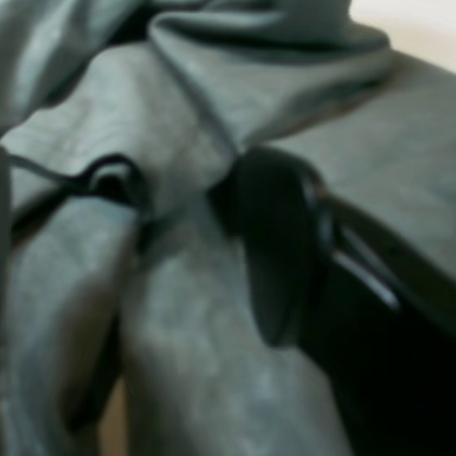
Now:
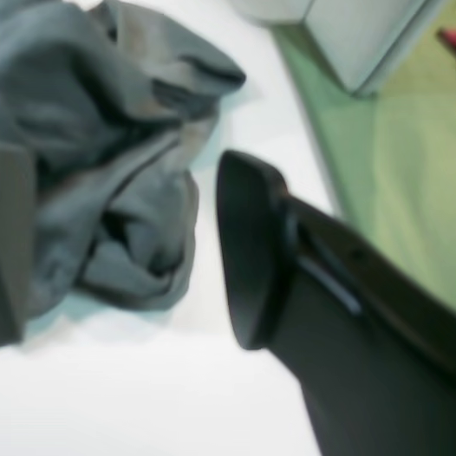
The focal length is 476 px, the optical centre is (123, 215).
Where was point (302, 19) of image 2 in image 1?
out of view
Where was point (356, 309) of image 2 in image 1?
on the gripper
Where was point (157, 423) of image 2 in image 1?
out of view
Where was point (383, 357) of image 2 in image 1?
on the gripper
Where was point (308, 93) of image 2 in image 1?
out of view
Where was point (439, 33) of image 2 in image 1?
out of view
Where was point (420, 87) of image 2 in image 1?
out of view
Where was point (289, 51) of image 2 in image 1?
out of view
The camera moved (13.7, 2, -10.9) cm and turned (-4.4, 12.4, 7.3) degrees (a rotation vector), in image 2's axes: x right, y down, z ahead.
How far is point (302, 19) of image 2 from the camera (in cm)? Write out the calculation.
Same point in image 1: out of view, so can't triangulate
Depth ≈ 44.5 cm
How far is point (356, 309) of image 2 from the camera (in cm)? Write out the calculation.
Same point in image 1: it moves with the camera, so can't triangulate
Depth ≈ 7.0 cm
